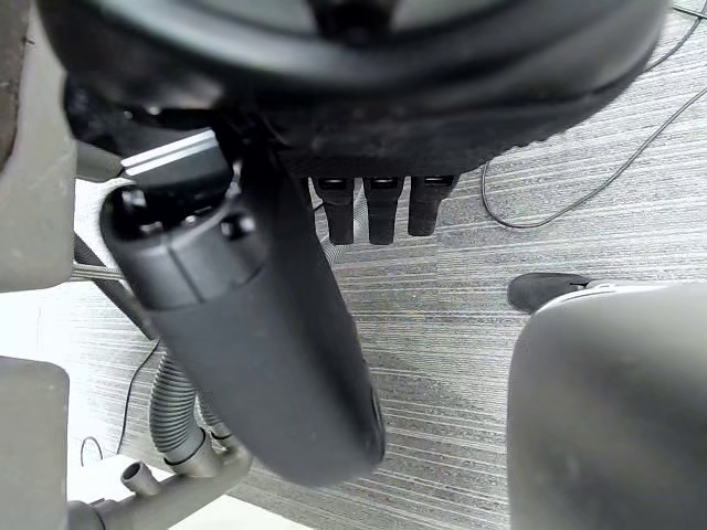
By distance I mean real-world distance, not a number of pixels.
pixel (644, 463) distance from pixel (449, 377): 0.52 m
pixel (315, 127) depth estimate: 0.05 m
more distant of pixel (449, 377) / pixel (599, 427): pixel (449, 377)
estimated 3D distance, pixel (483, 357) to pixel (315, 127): 0.60 m
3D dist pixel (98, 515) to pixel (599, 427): 0.41 m
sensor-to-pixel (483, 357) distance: 0.58 m
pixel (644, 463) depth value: 0.10 m
